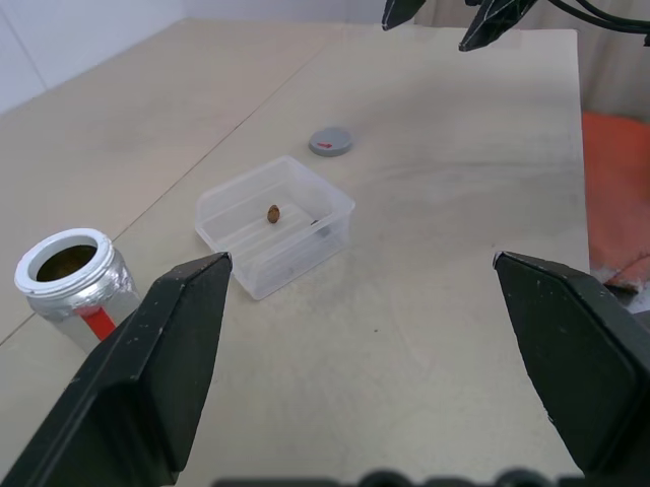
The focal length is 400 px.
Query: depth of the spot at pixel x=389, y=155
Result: about 432 mm
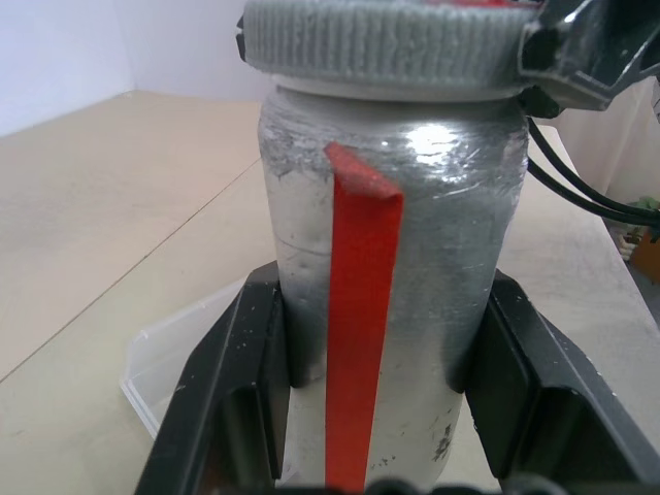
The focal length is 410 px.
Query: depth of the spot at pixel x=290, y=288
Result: about 72 mm
